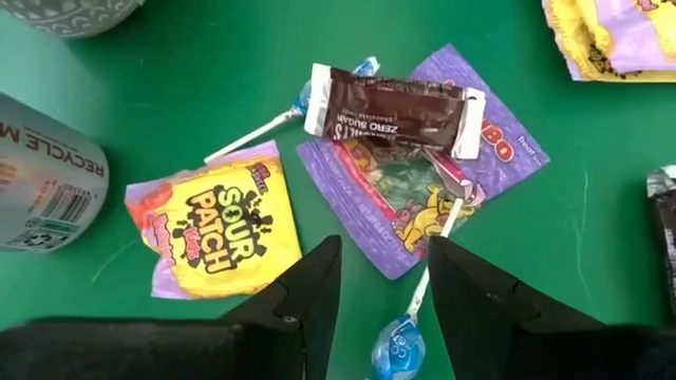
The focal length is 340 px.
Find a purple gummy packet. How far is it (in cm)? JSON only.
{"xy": [417, 195], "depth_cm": 15.4}
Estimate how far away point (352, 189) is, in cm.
15.5
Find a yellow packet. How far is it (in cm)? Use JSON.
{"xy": [217, 224], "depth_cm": 15.1}
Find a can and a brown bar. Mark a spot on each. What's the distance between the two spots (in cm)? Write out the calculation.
Can: at (48, 179), depth ~ 14.5 cm
Brown bar: at (393, 106), depth ~ 14.3 cm
Difference across the image ~ 15.0 cm
Depth difference = 14.5 - 14.3 = 0.2 cm
Total distance = sqrt(difference across the image**2 + depth difference**2) = sqrt(15.0**2 + 0.2**2) = 15.0 cm
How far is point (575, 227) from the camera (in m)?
0.145
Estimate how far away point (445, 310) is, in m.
0.088
